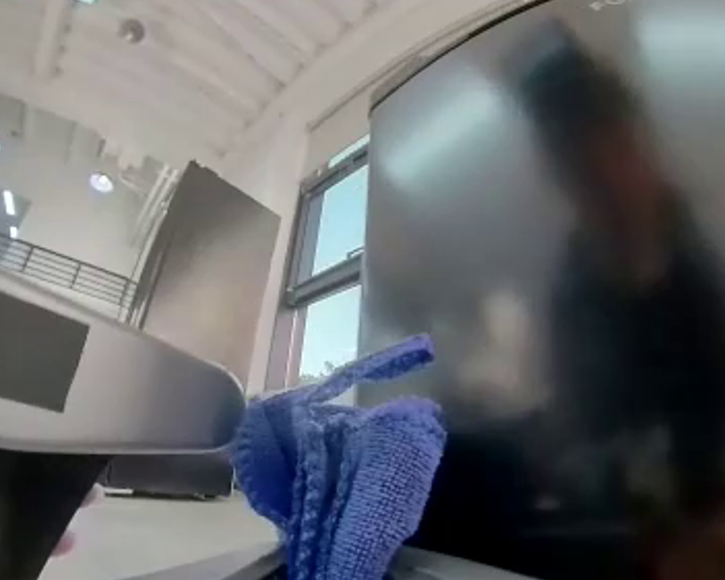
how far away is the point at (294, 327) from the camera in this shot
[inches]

approximately 72.0 inches

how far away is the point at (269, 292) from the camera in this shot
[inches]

approximately 71.7 inches

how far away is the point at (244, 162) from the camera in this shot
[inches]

approximately 107.1 inches

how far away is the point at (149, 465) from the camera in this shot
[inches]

approximately 24.5 inches

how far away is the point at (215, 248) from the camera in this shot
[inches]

approximately 39.9 inches

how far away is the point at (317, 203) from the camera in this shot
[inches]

approximately 86.6 inches

